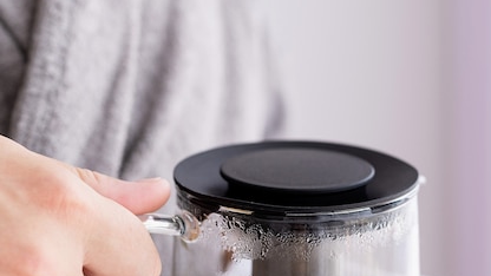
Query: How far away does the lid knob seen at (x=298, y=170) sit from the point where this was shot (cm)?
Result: 64.4 centimetres
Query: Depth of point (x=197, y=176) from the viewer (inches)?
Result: 25.5 inches
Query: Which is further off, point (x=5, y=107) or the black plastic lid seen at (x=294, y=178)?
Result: Point (x=5, y=107)
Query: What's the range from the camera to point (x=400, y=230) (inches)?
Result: 25.5 inches
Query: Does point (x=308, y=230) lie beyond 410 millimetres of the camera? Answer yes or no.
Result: Yes
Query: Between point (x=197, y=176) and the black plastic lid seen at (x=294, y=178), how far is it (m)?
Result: 0.050 metres
